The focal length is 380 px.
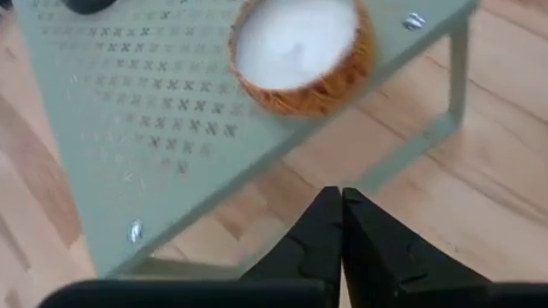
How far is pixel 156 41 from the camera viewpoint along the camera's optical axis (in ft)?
0.76

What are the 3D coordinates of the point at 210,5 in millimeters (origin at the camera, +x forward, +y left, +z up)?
(223, 37, 87)

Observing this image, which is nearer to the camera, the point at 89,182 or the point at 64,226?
the point at 89,182

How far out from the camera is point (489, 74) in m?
0.29

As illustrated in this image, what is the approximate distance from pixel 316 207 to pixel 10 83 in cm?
59.0

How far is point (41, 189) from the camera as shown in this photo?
1.509 ft

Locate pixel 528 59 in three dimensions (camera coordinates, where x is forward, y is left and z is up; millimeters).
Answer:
(285, -205, 76)

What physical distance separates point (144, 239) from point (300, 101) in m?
0.10

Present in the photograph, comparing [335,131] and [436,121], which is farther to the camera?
[335,131]

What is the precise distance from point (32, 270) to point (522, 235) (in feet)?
1.55

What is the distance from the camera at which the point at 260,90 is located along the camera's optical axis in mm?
164

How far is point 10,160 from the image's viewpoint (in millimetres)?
495

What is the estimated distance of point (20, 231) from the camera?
0.46 metres

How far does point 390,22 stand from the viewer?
17.2 cm

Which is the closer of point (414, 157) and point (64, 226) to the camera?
point (414, 157)

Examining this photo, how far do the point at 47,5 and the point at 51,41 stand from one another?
36mm

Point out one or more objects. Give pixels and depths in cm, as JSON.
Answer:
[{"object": "orange-brown cup", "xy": [301, 41], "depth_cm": 16.2}]

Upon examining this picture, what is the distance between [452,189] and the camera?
0.932 ft
